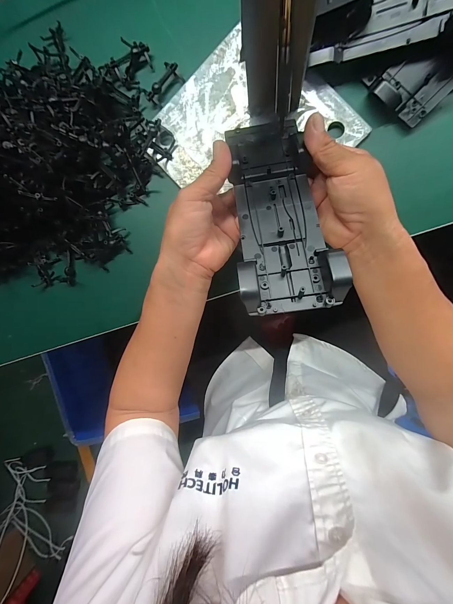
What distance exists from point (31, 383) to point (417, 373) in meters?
1.538

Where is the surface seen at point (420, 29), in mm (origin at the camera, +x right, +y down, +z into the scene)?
(185, -259, 247)

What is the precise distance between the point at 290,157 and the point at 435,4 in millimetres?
195

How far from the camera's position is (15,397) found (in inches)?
48.68

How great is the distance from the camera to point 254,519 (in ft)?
0.598

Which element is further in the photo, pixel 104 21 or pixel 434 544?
pixel 104 21

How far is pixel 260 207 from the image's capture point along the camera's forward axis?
234 millimetres

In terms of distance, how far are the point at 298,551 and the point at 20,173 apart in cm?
42.6

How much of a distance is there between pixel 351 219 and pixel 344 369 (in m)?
0.326

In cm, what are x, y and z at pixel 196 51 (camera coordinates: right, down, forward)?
(-3.7, -30.5, 31.5)

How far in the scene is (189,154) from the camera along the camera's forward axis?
0.316 meters

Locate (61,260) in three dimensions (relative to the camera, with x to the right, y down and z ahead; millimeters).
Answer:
(-221, -56, 349)

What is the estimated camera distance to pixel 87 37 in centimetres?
33.2

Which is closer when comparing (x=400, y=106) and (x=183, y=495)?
(x=183, y=495)

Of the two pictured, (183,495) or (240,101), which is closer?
(183,495)

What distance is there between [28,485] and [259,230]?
1.741m

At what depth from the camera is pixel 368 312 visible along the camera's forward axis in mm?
277

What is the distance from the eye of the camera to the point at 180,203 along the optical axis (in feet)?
0.746

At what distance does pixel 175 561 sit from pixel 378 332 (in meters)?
0.266

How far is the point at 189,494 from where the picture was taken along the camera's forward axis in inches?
8.09

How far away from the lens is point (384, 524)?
0.179 m

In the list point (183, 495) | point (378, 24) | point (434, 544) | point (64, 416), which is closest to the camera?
point (434, 544)

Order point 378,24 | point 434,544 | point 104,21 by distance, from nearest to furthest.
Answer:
1. point 434,544
2. point 378,24
3. point 104,21
